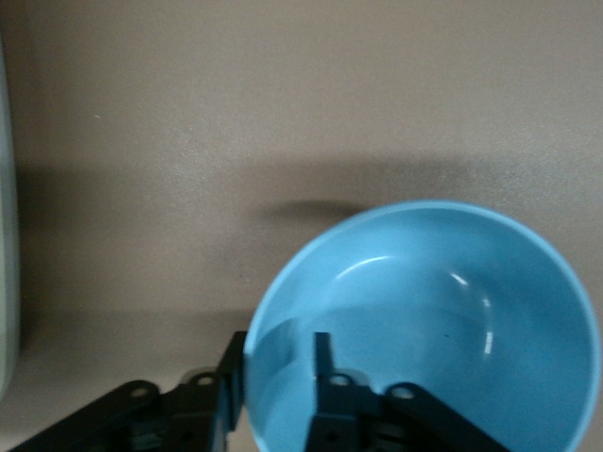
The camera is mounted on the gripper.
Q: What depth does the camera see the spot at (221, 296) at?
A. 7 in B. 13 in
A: A. 7 in
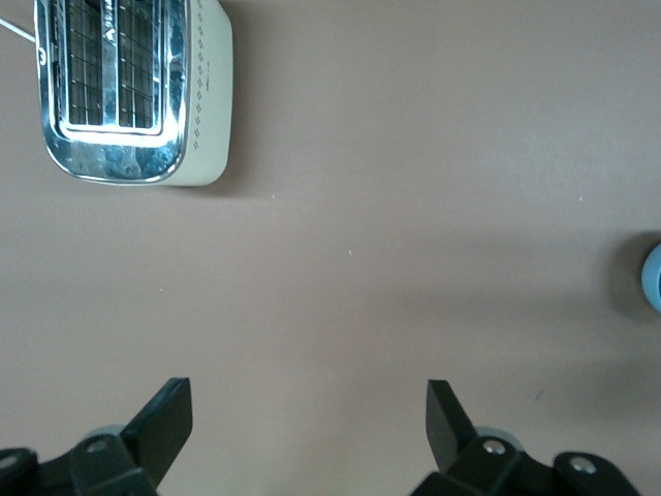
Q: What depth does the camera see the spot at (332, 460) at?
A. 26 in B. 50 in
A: A. 26 in
